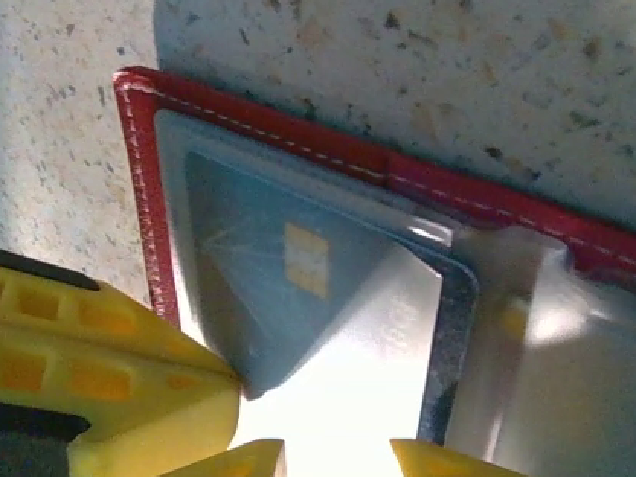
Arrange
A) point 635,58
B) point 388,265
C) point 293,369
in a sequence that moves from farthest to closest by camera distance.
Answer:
1. point 293,369
2. point 388,265
3. point 635,58

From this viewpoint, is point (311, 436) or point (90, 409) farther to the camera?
point (311, 436)

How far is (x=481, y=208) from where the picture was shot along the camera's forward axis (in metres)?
0.073

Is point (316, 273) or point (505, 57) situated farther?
point (316, 273)

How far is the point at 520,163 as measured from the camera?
71 millimetres

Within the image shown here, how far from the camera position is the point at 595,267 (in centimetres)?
6.7

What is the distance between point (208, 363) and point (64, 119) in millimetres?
71

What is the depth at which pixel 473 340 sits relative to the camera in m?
0.077

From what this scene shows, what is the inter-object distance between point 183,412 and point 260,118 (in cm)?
5.1

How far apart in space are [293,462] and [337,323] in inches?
1.86

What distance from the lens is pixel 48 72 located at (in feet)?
0.453

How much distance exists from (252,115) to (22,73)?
85mm

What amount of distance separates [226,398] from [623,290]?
0.242 feet

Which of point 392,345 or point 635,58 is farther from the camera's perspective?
point 392,345

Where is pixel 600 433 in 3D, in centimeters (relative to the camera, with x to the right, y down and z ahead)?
(3.4, 2.4, 7.2)

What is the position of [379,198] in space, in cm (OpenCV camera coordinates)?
(0.8, -0.5, 7.8)

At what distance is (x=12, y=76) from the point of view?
0.497ft

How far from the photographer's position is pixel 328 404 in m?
0.103

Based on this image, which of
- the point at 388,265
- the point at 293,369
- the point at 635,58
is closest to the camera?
the point at 635,58

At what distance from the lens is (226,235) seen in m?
0.102

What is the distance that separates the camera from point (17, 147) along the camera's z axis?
0.555ft

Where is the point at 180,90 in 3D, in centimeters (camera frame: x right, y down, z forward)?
(-2.3, -2.5, 10.2)
